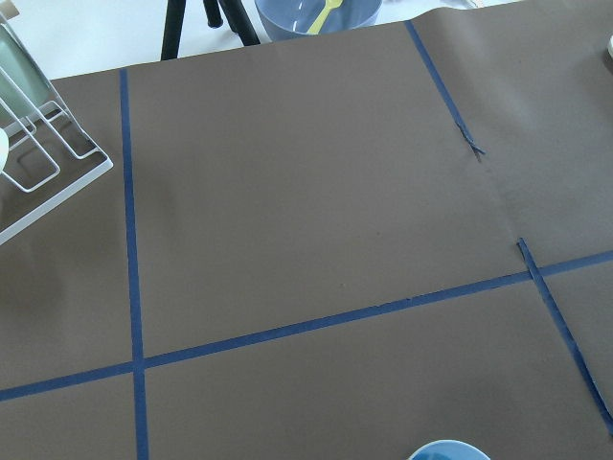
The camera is 42.5 cm above the table.
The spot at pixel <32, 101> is 8.5 cm above the table.
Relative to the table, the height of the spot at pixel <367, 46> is 0.0 cm.
